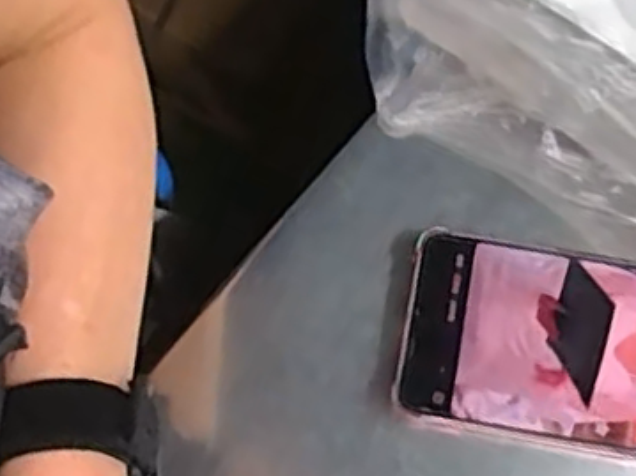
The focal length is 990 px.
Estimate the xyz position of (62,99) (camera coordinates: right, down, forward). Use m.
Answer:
(-0.083, -0.045, 0.332)

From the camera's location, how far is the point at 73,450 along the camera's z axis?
29.3cm

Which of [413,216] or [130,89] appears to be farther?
[413,216]

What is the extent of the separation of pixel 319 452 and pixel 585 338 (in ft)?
0.38

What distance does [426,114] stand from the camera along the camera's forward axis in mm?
425

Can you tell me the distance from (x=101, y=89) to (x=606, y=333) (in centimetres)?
21.4

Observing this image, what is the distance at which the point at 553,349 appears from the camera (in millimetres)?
389

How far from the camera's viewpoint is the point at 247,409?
15.88 inches

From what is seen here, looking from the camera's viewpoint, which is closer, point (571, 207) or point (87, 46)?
point (87, 46)

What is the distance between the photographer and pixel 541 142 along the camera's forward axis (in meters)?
0.42

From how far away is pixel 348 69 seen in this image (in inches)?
35.64

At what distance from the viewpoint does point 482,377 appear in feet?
1.27

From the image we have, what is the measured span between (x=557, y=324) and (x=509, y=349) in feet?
0.07

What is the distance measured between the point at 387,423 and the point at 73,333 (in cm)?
14.2

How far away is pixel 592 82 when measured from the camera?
1.215ft

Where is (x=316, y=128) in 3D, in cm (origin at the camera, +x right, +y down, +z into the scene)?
(-0.1, -10.3, 92.9)

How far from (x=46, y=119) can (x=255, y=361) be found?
13.6 cm

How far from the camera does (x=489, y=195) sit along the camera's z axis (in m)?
0.42

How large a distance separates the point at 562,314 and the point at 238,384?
13.4 centimetres

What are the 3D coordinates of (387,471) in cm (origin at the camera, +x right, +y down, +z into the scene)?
(2.7, 9.2, 39.0)

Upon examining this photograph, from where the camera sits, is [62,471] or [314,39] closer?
[62,471]

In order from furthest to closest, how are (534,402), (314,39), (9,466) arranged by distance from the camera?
(314,39)
(534,402)
(9,466)

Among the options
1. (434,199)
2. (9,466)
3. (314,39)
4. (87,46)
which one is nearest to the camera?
(9,466)
